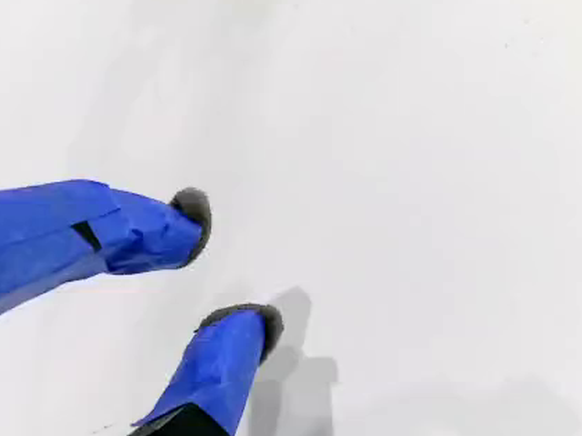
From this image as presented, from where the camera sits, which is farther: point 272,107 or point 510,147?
point 272,107

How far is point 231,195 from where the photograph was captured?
20.7 centimetres

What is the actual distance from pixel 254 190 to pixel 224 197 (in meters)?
0.014

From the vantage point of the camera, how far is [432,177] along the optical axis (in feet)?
0.517

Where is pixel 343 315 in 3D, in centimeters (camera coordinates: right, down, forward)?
(1.4, 2.6, 16.4)

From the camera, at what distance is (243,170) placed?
0.206m

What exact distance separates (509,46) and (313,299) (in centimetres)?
8.1

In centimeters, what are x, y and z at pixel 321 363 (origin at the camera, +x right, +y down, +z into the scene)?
(0.8, 3.8, 16.4)

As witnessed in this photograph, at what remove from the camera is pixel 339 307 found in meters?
0.165

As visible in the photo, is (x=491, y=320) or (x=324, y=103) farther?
(x=324, y=103)

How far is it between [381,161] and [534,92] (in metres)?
0.042

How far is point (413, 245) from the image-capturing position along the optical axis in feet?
0.513

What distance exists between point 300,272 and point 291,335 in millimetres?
18

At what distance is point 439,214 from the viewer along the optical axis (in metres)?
0.154

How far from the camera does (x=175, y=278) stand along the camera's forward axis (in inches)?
8.40

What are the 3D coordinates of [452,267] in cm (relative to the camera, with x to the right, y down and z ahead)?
(3.8, 1.2, 14.8)

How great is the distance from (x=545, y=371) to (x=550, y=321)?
0.010 m

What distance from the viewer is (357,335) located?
6.28 inches

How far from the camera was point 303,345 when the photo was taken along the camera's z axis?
0.557ft

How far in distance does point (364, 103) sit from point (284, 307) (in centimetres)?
6.2

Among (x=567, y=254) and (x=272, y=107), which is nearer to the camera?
(x=567, y=254)
